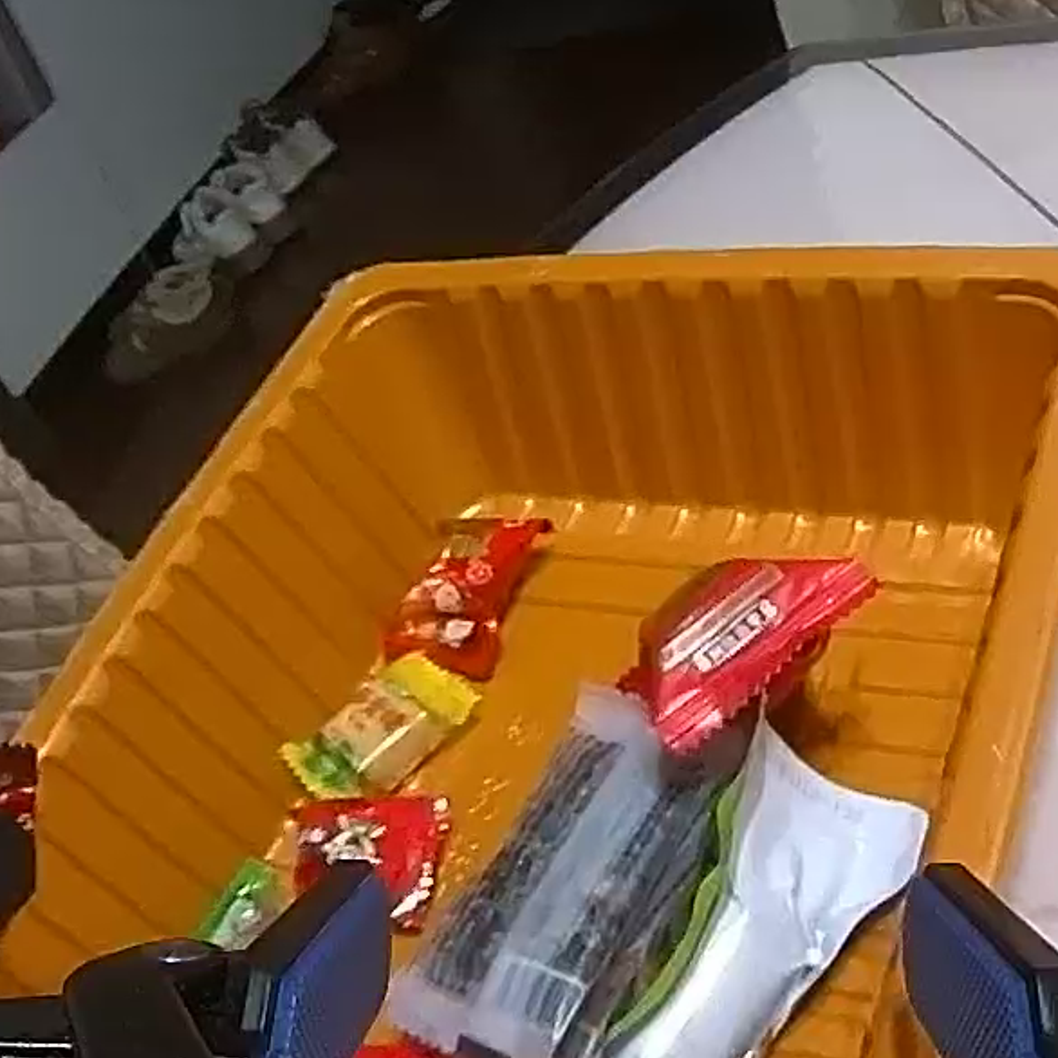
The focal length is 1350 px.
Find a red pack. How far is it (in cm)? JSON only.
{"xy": [744, 625], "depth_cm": 26.4}
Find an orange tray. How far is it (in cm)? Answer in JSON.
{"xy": [905, 414], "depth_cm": 31.8}
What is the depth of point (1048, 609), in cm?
22.4
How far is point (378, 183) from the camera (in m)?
2.279
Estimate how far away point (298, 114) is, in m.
2.416
